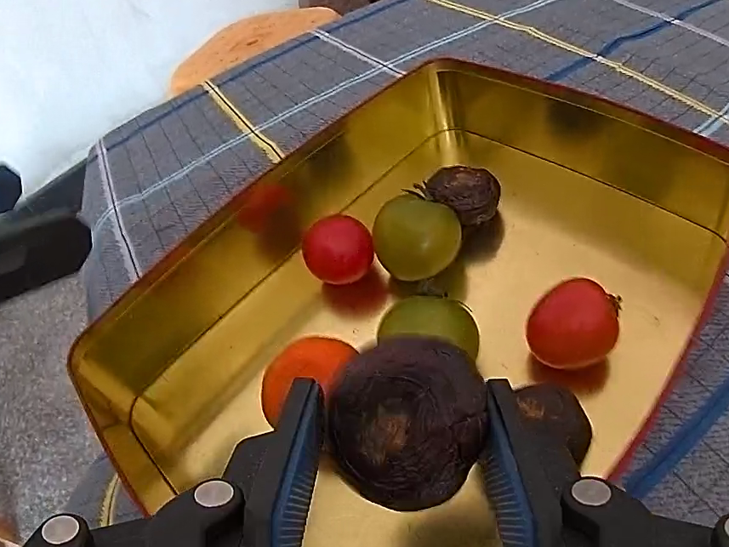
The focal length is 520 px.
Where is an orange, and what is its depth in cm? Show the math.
Location: (317, 356)
Edge pixels: (261, 395), (350, 345)
Apparent size = √((350 − 261)² + (395 − 345)²) = 102 px
Actual size ≈ 3.6 cm
Distance from the camera = focal length × actual size / apparent size = 520 × 3.6 / 102 = 18.4 cm
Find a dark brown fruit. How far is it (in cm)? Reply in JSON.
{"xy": [554, 405], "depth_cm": 15.2}
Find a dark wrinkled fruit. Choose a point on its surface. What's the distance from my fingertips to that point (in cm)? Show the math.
Where the fingertips would meet: pixel (402, 405), depth ≈ 12.9 cm
Dark wrinkled fruit: pixel (407, 405), depth ≈ 10.0 cm
Forward = object depth − fingertip depth = 10.0 − 12.9 = -2.9 cm
Right of the fingertips ≈ 0.1 cm
Down from the fingertips ≈ -0.8 cm
Distance = √(forward² + right² + down²) = √((-2.9)² + 0.1² + (-0.8)²) = 3.0 cm
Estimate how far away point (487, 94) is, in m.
0.256
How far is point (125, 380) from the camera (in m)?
0.201
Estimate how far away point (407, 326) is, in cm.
17.6
